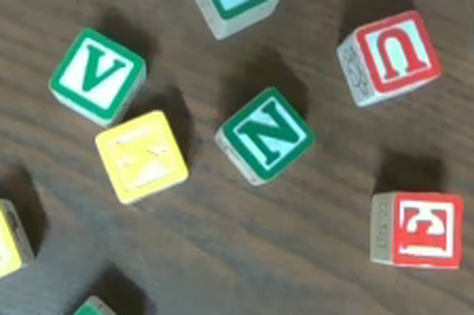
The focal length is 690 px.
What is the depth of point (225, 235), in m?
0.309
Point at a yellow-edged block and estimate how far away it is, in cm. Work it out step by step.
Pixel: (140, 151)
Edges: (127, 121), (156, 192)
Size in pixels = sqrt((156 - 127)**2 + (192 - 121)**2) = 77 px
Actual size ~ 3.1 cm
Distance = focal length * actual size / size in pixels = 690 * 3.1 / 77 = 27.8 cm
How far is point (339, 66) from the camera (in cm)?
31.8
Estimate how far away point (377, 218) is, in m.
0.301
